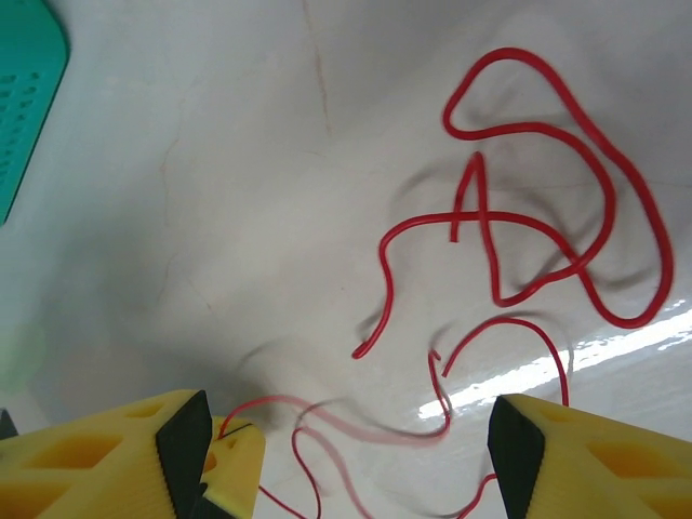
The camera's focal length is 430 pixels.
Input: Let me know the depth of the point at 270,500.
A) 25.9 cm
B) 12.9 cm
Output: A)
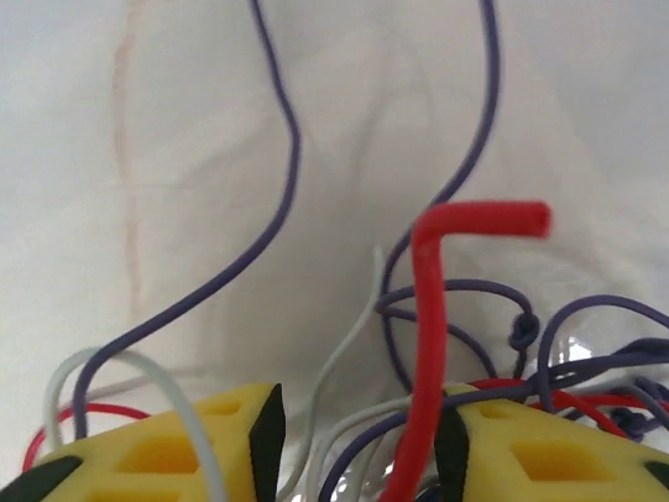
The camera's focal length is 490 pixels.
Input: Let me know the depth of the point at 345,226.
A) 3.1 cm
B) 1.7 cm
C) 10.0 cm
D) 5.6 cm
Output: C)
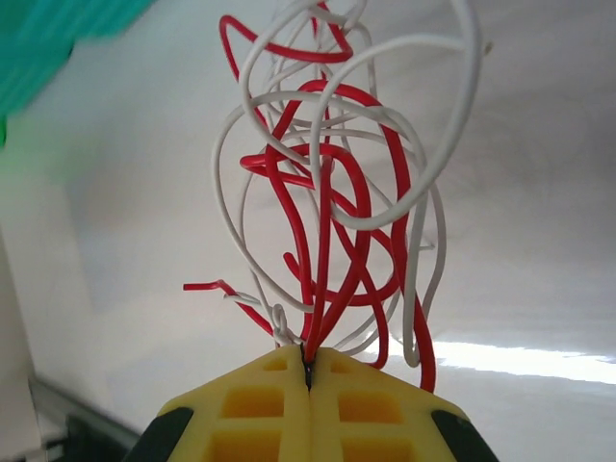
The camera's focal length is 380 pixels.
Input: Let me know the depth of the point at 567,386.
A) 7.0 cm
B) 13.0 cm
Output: B)
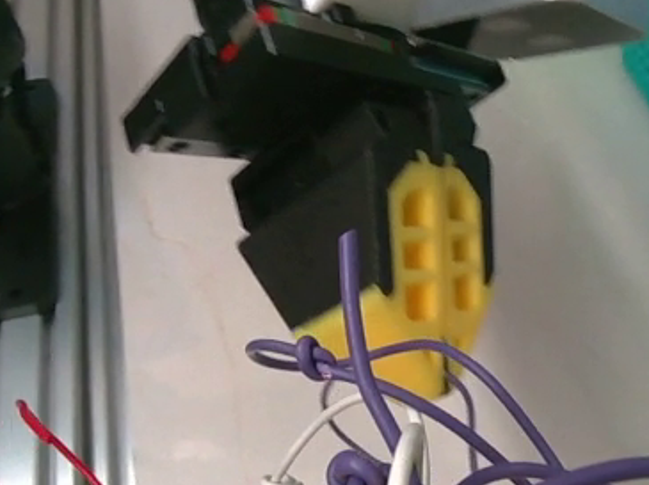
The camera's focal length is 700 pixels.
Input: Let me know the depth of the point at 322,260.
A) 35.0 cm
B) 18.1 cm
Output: B)
